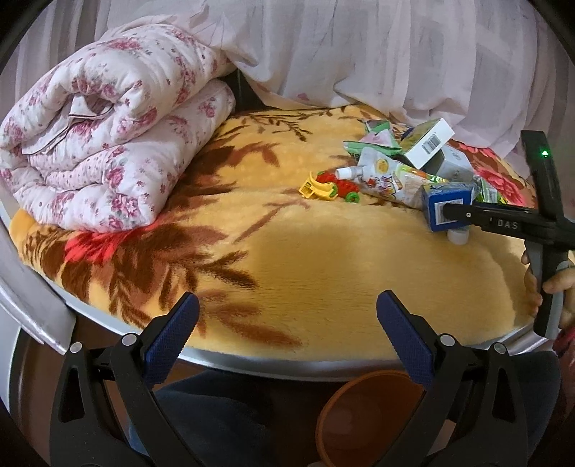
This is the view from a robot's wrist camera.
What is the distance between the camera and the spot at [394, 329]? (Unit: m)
Approx. 0.087 m.

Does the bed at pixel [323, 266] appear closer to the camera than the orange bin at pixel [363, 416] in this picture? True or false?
True.

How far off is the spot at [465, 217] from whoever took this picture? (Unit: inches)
Approx. 7.2 in.

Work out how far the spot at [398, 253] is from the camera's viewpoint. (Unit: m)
Approx. 0.207 m.

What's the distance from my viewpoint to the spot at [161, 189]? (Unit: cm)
Approx. 25.4 cm.

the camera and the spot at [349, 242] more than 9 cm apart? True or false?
True.

